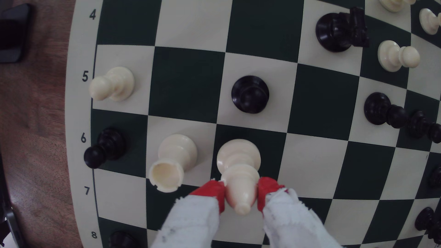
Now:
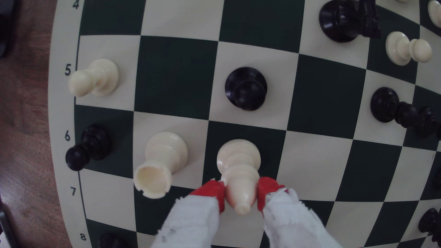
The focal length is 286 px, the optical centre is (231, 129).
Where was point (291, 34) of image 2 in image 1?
[290, 45]
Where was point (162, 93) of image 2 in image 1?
[174, 99]
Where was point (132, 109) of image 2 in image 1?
[146, 113]
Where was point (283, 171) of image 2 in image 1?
[284, 172]
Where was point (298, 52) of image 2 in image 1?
[296, 62]
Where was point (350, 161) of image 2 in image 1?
[346, 161]
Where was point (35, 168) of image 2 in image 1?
[49, 168]
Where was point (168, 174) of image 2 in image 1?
[181, 170]
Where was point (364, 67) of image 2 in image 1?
[358, 74]
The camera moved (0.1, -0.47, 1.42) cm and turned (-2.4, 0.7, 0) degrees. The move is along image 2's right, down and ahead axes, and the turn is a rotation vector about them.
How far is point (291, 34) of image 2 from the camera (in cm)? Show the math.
Match in image 1: (290, 45)
Lens distortion: too large to triangulate
Depth by eye: about 12.0 cm
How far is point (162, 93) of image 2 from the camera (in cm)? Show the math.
Match in image 1: (174, 99)
Lens distortion: small
Without the rotation = (174, 99) rotated by (2.4, -0.7, 0) degrees = (170, 87)
Shift in x = 170 - 162 = 8 px, too small to triangulate
Depth by eye: about 12.8 cm
